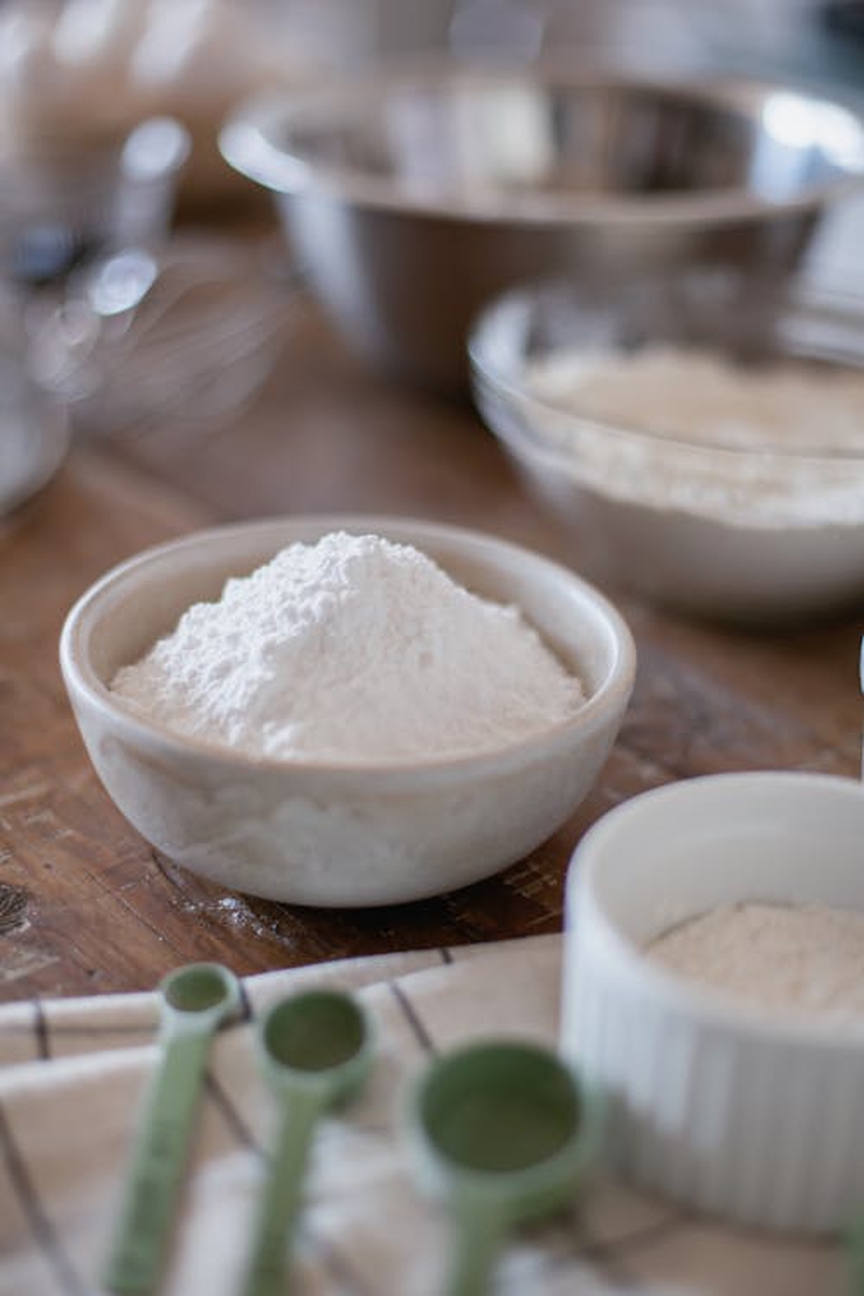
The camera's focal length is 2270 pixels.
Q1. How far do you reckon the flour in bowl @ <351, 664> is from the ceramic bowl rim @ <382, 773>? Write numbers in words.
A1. thirty-nine millimetres

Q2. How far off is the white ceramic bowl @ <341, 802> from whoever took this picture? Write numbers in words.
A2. five hundred eight millimetres

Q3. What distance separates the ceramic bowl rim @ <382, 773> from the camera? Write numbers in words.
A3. five hundred five millimetres

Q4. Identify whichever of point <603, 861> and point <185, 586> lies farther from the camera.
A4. point <185, 586>

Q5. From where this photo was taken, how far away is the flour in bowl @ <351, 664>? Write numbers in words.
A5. five hundred thirty-five millimetres

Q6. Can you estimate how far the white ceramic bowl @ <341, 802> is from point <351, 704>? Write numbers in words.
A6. thirty millimetres

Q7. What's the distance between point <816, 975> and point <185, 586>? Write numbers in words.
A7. two hundred six millimetres

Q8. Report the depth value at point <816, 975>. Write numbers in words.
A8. four hundred ninety-four millimetres

